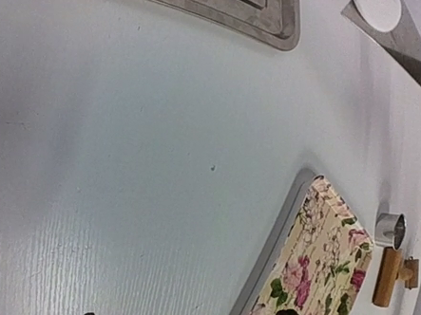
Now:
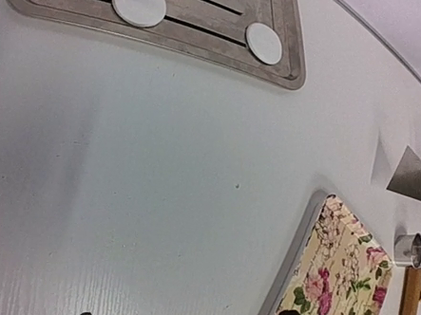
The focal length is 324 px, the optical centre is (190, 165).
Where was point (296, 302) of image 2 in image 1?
[272, 295]
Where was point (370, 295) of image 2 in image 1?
[348, 279]
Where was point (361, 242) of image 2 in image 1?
[344, 224]
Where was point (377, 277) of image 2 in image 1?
[357, 259]
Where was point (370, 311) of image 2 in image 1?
[346, 295]
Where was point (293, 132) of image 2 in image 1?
[281, 101]
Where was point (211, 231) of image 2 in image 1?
[180, 224]
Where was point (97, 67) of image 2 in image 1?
[38, 20]
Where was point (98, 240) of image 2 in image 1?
[41, 245]
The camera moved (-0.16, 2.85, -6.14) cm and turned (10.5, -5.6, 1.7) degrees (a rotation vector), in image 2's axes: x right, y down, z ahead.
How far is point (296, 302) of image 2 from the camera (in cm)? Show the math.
Match in image 1: (272, 295)
Lens distortion: too large to triangulate
Estimated depth ~ 32.8 cm
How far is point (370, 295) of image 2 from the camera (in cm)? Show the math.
Match in image 1: (348, 279)
Lens distortion: too large to triangulate
Estimated depth ~ 40.2 cm
